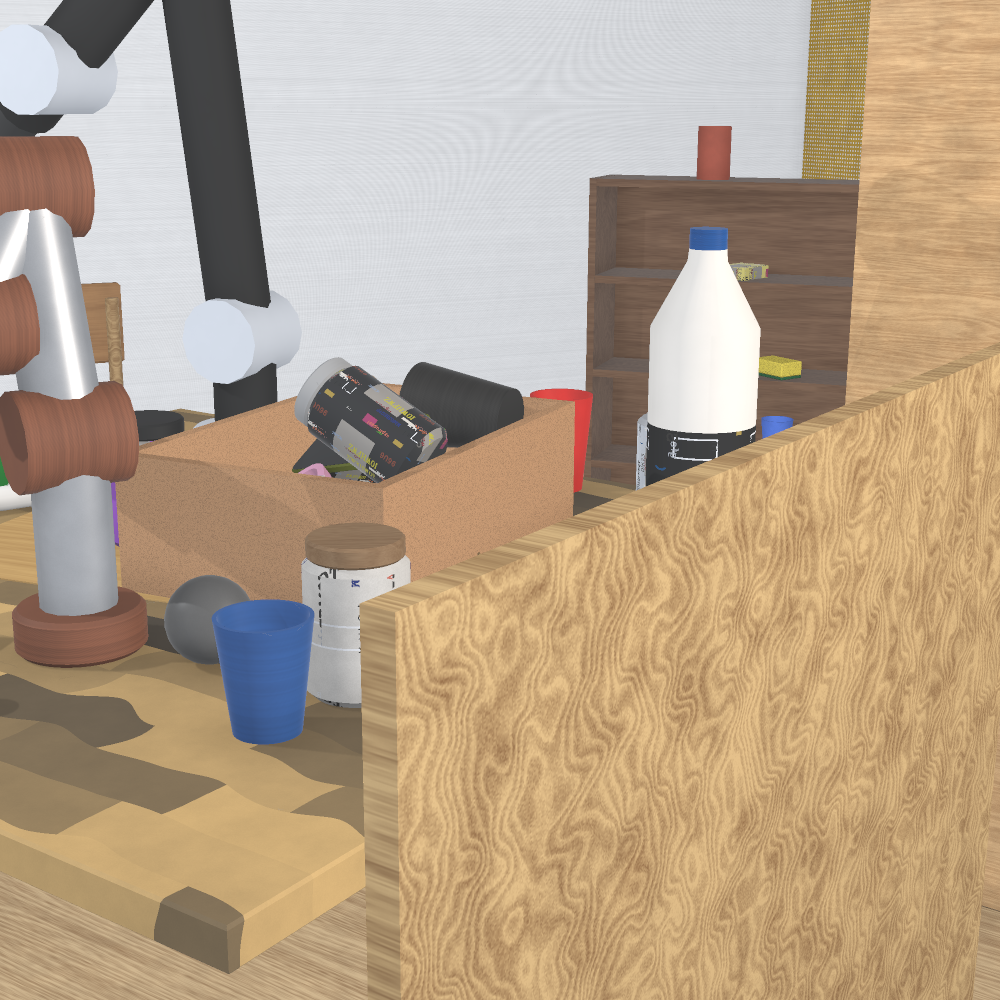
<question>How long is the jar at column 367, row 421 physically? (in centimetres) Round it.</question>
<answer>Measured along its longest side, the jar at column 367, row 421 is about 13 cm.</answer>
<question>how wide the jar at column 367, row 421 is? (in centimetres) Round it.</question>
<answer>The width across the jar at column 367, row 421 works out to 7 cm.</answer>
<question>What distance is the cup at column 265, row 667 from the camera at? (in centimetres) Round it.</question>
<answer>The distance from the camera to the cup at column 265, row 667 is 98 cm.</answer>
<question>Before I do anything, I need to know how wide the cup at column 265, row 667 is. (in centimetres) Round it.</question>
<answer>To fit around the cup at column 265, row 667, the fingers should spread 6 cm.</answer>
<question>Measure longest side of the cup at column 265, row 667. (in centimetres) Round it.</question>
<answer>At its longest, the cup at column 265, row 667 measures roughly 10 cm.</answer>
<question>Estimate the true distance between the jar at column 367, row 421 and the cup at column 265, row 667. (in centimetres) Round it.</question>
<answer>The straight-line distance between the jar at column 367, row 421 and the cup at column 265, row 667 is 35 cm.</answer>
